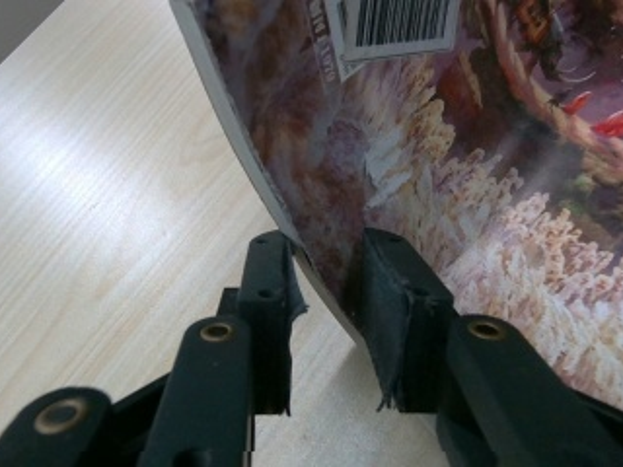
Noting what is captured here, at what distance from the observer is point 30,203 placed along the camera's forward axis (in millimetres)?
244

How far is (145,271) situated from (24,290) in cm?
7.7

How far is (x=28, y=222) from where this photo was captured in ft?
0.768

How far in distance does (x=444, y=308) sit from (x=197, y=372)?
42mm

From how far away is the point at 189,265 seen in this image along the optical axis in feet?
0.565

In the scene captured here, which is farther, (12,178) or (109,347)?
(12,178)

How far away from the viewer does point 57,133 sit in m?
0.275

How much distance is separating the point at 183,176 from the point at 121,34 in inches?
7.43

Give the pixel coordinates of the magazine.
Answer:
[466, 176]

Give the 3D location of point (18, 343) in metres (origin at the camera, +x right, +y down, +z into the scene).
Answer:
(-0.135, 0.051, 0.187)

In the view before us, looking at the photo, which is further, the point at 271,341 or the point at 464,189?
the point at 464,189

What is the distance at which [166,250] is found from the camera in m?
0.182

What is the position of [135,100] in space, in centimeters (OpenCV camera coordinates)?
(-11.0, -8.3, 25.7)

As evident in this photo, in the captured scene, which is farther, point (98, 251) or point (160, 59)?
point (160, 59)

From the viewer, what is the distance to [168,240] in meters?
0.184

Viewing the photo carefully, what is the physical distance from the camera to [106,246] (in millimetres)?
198

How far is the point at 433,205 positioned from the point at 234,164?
0.105 metres

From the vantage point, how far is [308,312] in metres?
0.142
